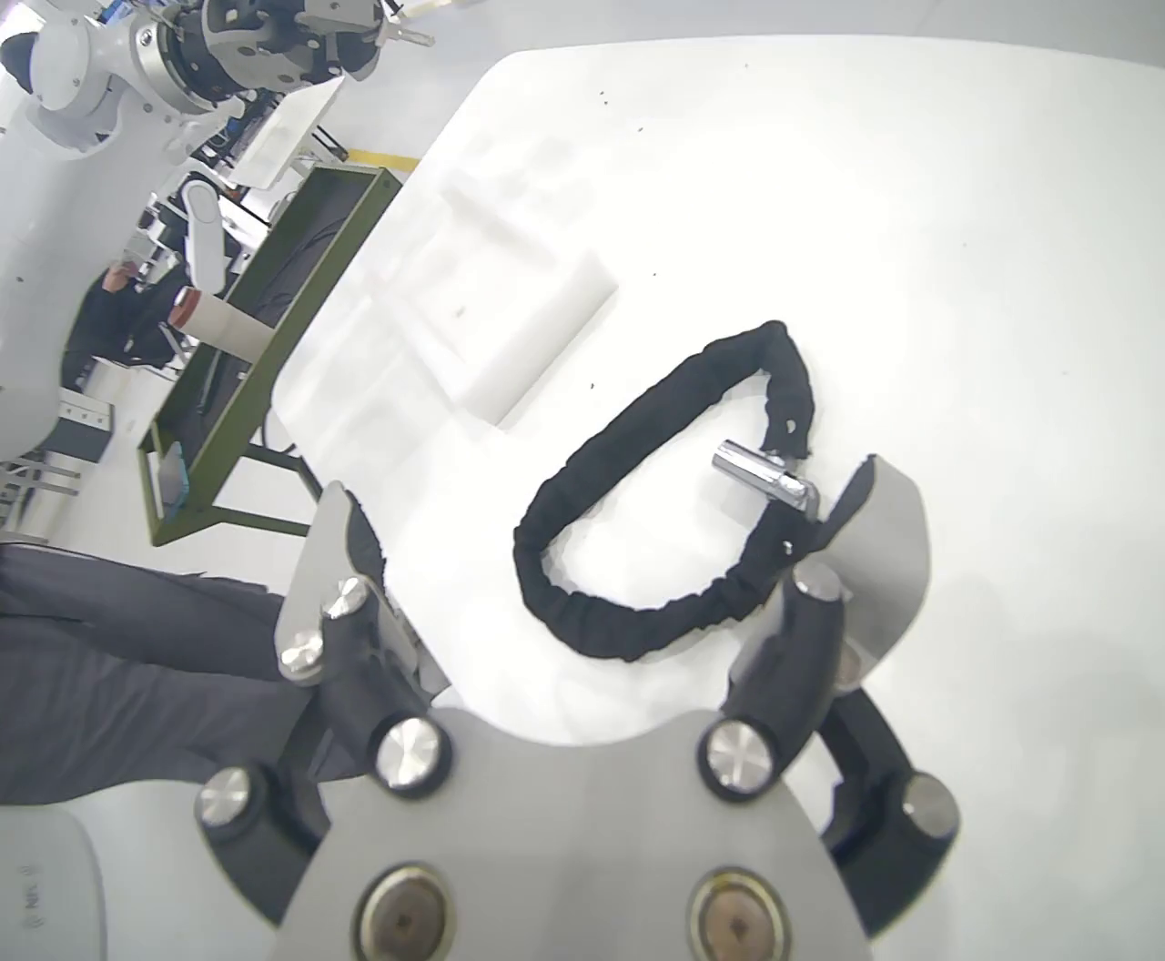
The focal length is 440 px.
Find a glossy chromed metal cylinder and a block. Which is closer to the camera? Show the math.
Glossy chromed metal cylinder: at (760, 472), depth ~ 22.2 cm
Block: at (536, 309), depth ~ 32.7 cm
Depths: 22.2 < 32.7
Closer: glossy chromed metal cylinder
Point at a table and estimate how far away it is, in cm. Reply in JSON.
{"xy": [817, 229], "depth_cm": 28.7}
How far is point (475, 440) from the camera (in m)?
0.379
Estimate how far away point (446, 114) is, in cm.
241.1
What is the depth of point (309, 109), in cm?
176.1
